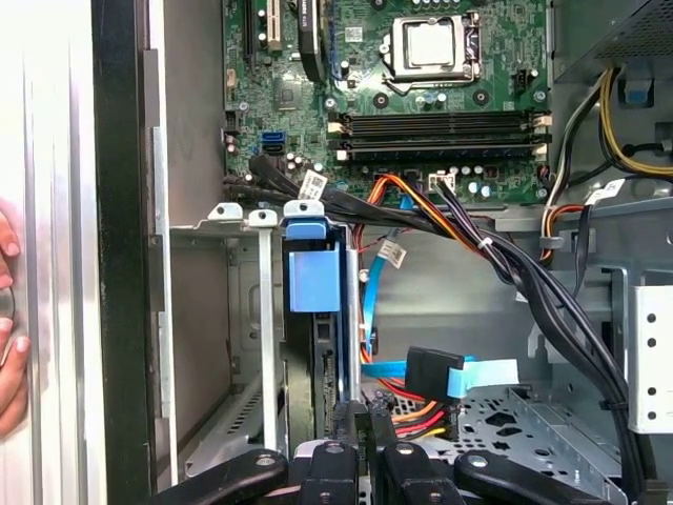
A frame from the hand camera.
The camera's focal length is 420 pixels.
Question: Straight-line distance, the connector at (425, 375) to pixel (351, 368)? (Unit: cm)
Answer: Straight line: 7.1 cm.

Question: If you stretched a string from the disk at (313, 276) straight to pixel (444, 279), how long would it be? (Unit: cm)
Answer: It comes to 18.3 cm.

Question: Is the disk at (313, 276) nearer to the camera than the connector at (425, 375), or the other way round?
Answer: Looks like the connector.

